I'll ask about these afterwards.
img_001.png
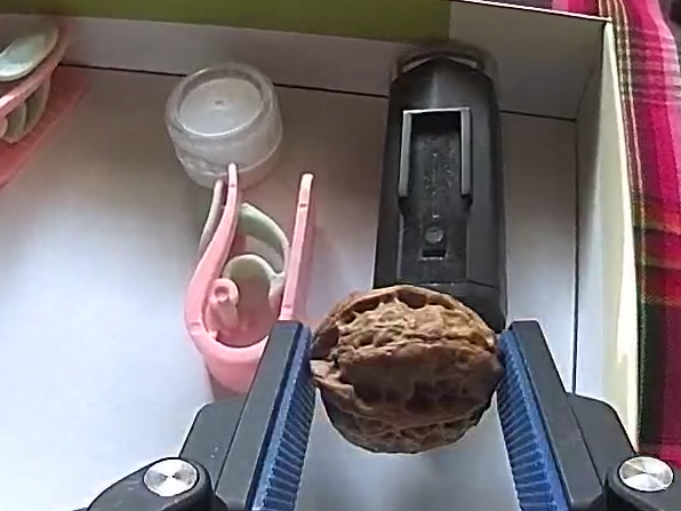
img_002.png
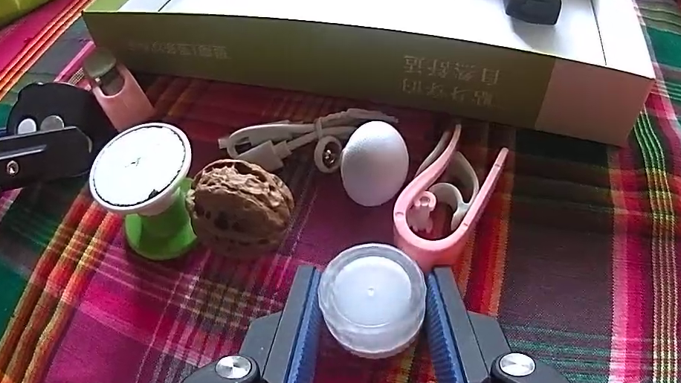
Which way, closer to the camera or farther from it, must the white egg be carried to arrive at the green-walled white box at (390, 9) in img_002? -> farther
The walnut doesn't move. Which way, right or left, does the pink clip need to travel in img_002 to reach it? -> left
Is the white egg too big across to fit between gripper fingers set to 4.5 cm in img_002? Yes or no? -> no
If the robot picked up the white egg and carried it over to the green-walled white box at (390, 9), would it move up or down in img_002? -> up
